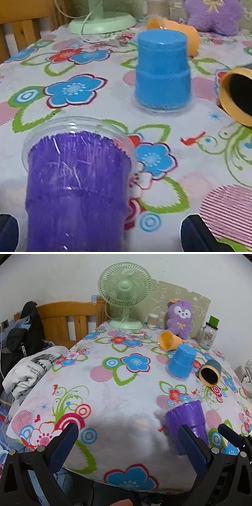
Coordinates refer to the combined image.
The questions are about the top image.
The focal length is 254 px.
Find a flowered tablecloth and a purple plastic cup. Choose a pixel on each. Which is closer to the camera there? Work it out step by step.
Flowered tablecloth: pixel (245, 158), depth ≈ 20.3 cm
Purple plastic cup: pixel (75, 203), depth ≈ 12.2 cm
Comparison: 12.2 < 20.3
Closer: purple plastic cup
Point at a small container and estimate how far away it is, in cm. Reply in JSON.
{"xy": [156, 4], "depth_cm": 54.2}
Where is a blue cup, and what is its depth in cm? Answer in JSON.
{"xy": [161, 71], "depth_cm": 23.8}
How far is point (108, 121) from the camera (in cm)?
26.7
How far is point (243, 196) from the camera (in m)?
0.17
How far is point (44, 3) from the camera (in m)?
0.65
